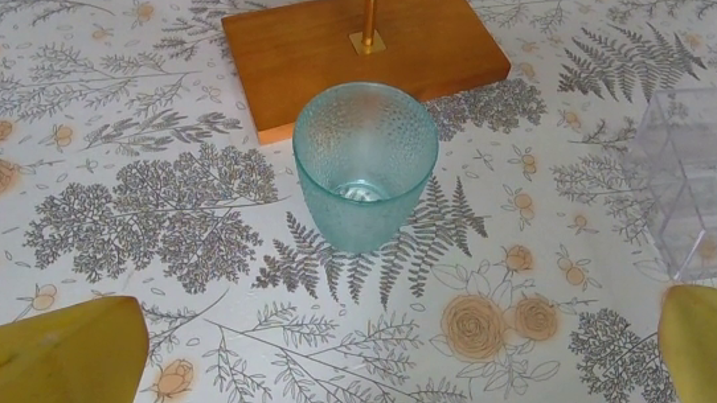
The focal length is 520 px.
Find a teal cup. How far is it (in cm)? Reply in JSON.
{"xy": [365, 138], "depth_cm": 32.1}
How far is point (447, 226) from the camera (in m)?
0.355
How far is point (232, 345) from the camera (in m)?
0.296
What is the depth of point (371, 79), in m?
0.401
